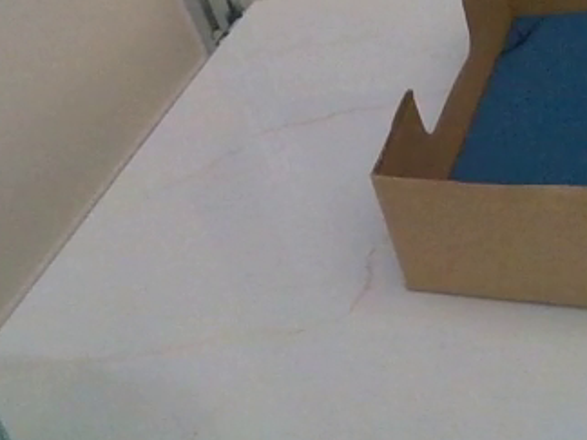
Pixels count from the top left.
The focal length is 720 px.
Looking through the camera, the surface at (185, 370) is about 290mm away.
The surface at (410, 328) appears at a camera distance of 268mm.
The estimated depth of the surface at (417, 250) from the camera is 262mm.
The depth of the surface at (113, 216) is 395mm.
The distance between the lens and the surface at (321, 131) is 390mm.
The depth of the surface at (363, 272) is 298mm.
